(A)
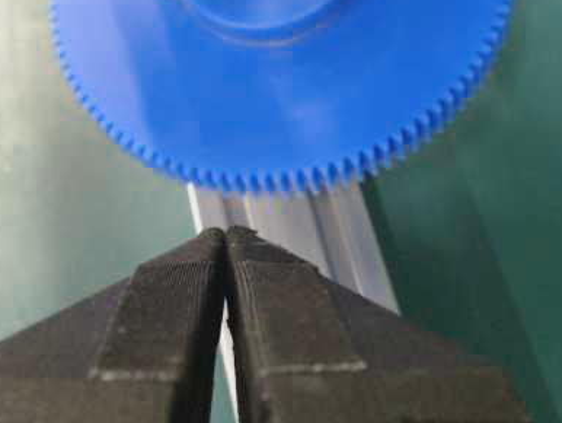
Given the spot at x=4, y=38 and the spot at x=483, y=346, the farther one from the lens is the spot at x=4, y=38.
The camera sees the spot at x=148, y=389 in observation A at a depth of 81 mm.
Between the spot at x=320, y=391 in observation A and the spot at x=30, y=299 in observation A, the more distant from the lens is the spot at x=30, y=299 in observation A.
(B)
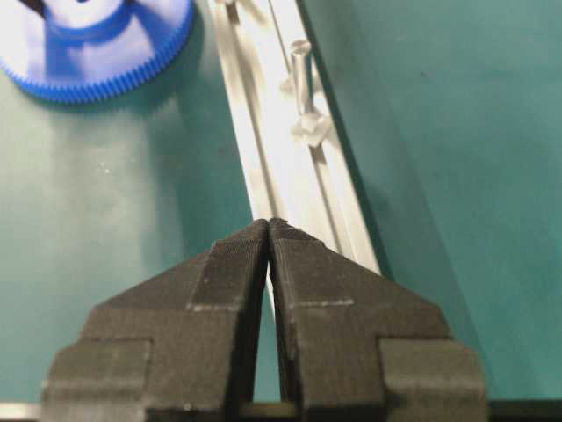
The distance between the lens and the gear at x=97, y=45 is 407 mm.
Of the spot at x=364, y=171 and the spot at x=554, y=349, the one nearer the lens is the spot at x=554, y=349.
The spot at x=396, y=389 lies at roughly 72 mm from the camera.
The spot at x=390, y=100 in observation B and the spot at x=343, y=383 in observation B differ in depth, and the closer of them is the spot at x=343, y=383 in observation B.
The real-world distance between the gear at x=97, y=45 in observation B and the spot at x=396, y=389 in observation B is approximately 392 mm.
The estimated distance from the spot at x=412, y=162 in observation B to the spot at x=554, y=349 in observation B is 133 mm.
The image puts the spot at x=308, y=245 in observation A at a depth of 336 mm.
